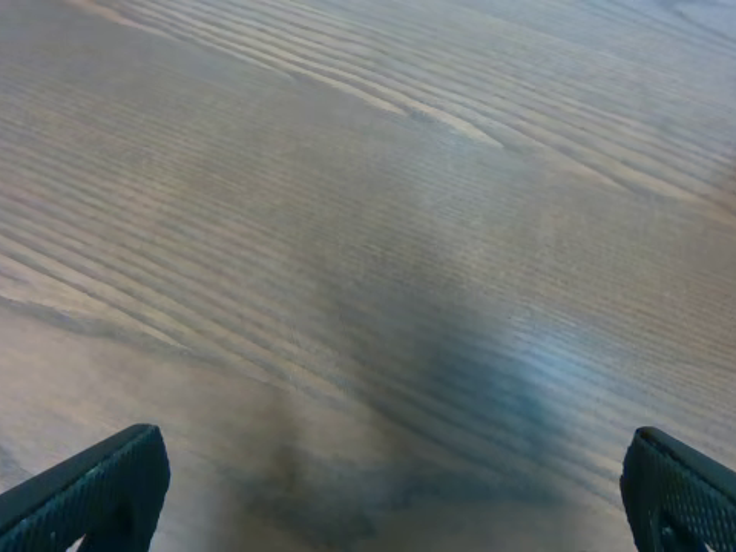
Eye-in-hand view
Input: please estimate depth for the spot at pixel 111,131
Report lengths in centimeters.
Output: It's roughly 27.1 cm from the lens.
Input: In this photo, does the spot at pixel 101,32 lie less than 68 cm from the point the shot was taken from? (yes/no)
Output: Yes.
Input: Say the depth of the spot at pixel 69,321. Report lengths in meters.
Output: The spot at pixel 69,321 sits about 0.210 m away.
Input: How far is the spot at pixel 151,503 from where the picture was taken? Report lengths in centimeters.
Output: 9.3 cm from the camera.
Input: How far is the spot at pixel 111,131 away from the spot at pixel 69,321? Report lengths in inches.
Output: ~4.5 in
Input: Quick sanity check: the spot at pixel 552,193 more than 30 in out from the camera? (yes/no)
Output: No.
